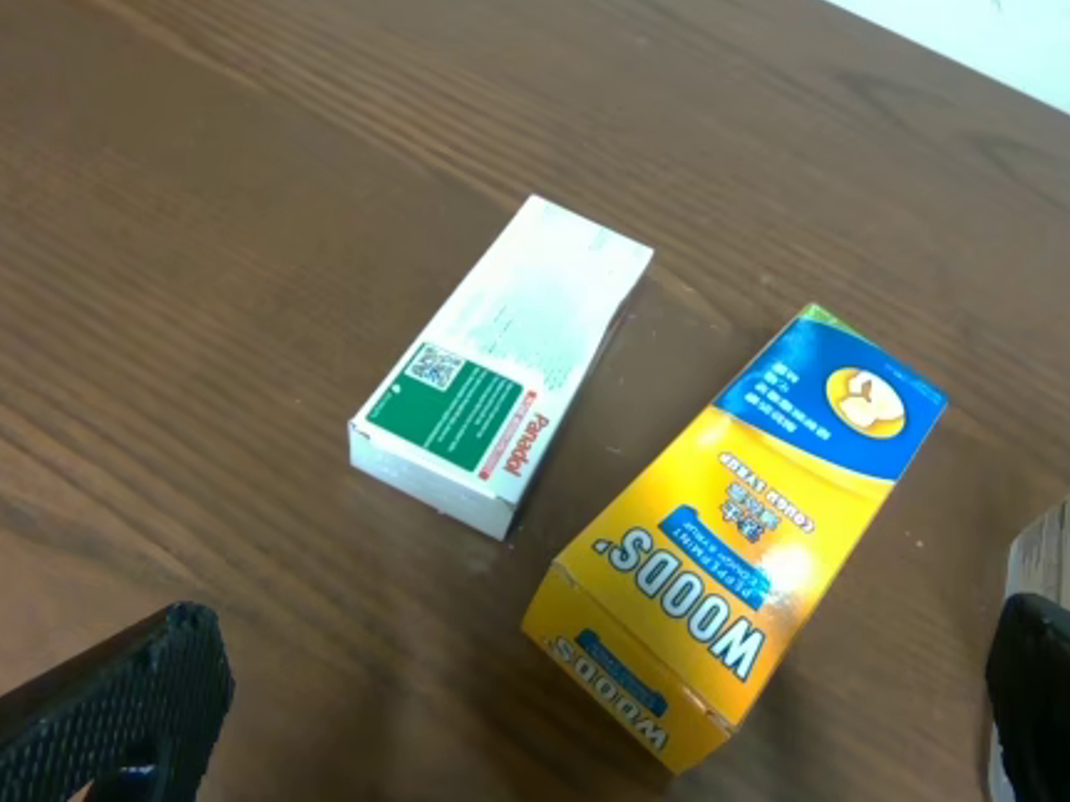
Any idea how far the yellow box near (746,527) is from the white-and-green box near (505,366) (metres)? approximately 0.086 metres
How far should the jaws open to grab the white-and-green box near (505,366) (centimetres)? approximately 5.1 centimetres
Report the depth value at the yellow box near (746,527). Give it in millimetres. approximately 212 millimetres
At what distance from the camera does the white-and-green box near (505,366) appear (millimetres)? approximately 246 millimetres
